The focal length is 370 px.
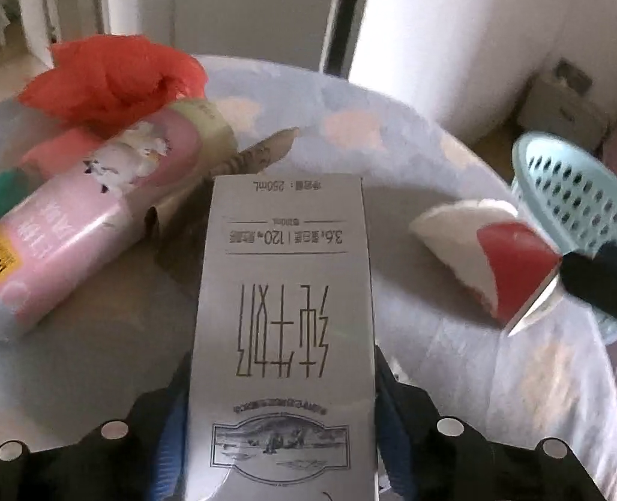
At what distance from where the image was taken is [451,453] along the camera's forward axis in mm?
68

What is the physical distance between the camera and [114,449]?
0.063 metres

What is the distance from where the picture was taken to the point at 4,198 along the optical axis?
13.9 centimetres

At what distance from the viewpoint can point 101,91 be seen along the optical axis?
182 mm

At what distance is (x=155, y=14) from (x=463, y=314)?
100.2 centimetres

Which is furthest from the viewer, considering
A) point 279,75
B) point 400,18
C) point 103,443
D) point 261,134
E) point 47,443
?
point 400,18

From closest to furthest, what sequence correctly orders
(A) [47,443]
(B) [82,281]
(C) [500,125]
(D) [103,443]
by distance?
1. (D) [103,443]
2. (A) [47,443]
3. (B) [82,281]
4. (C) [500,125]

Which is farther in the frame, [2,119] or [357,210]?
[2,119]

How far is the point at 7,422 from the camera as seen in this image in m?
0.086

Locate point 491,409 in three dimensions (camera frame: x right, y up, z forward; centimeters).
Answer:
(7.6, -6.4, 12.8)

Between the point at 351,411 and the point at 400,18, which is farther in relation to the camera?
the point at 400,18

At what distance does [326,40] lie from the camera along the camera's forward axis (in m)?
0.538

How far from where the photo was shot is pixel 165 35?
32.55 inches

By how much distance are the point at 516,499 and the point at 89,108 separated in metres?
0.260

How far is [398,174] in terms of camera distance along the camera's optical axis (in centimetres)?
20.2

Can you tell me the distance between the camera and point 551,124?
1.642 metres

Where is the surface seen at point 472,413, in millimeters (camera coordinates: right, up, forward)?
(66, -63, 126)

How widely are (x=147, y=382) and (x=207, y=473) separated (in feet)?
0.138

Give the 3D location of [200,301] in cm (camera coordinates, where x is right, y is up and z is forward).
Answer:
(-3.2, -1.5, 10.6)

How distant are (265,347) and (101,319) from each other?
0.067 m

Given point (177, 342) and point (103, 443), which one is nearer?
point (103, 443)

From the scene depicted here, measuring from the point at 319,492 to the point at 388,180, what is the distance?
159 mm

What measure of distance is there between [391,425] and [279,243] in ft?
0.207
